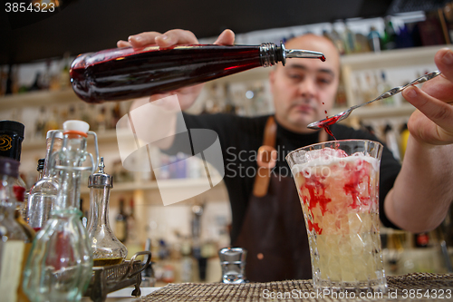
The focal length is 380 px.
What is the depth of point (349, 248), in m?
0.406
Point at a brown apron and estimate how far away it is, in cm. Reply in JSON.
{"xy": [274, 221], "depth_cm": 92.3}
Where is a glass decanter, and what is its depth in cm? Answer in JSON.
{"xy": [101, 221], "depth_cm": 42.8}
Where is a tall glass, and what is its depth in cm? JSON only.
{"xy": [341, 212], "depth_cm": 41.2}
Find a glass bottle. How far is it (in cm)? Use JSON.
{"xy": [168, 68], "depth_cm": 46.0}
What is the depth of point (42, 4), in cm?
67.5
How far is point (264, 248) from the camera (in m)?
0.883
